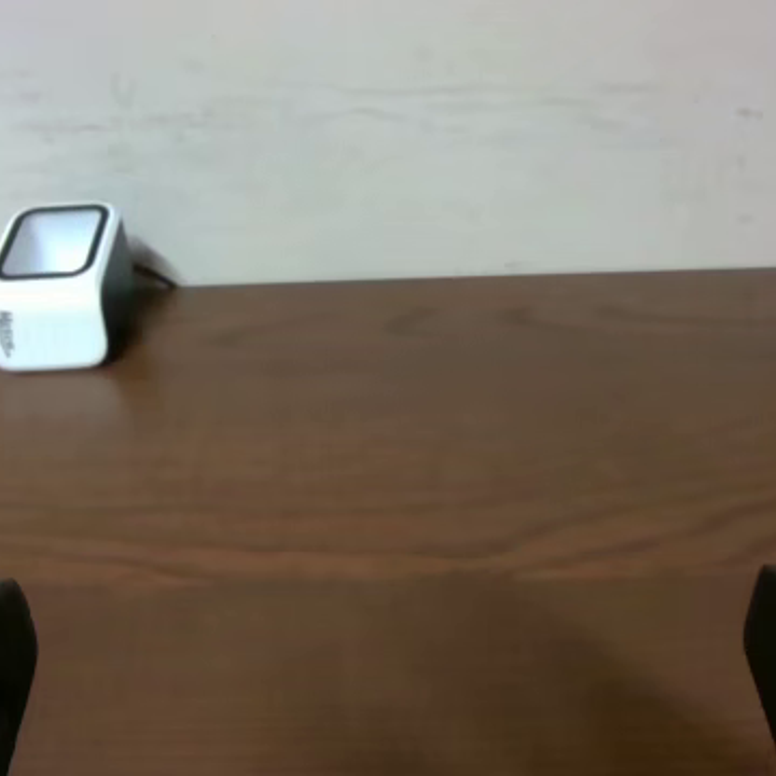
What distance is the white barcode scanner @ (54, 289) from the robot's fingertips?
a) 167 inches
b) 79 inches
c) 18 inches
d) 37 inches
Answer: c
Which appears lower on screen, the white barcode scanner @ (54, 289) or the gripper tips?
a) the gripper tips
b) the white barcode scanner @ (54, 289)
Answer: a
